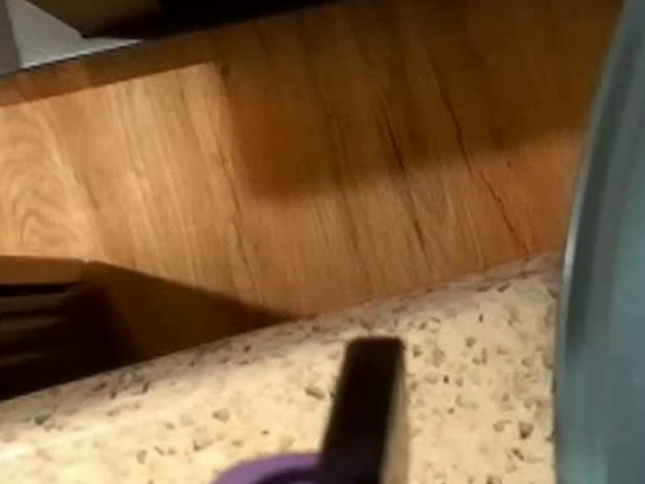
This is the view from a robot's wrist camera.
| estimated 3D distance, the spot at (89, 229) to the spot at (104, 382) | 86.4 cm. |
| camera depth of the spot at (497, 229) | 109.5 cm. |
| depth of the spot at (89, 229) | 113.4 cm. |
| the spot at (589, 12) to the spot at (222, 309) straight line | 43.9 cm. |
